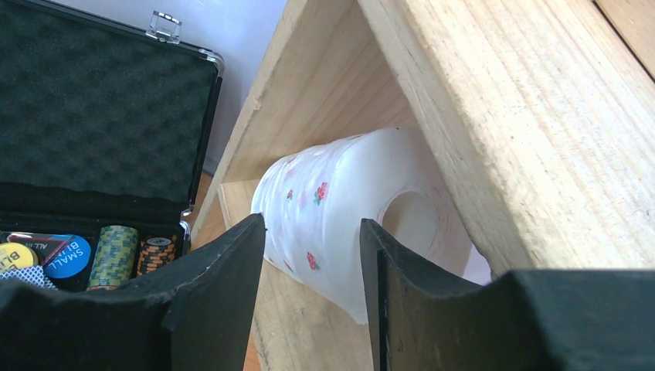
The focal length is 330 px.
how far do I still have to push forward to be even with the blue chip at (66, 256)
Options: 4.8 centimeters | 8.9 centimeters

8.9 centimeters

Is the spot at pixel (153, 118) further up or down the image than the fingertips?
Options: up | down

up

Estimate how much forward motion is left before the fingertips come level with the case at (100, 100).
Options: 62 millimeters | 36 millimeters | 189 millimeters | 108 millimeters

189 millimeters

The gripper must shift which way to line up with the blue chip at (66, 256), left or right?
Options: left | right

left

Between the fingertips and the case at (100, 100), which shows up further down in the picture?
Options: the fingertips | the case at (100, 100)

the fingertips

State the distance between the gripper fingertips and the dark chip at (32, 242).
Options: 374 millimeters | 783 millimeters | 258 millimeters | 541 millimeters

374 millimeters

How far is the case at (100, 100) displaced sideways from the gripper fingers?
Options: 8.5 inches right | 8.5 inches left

8.5 inches left

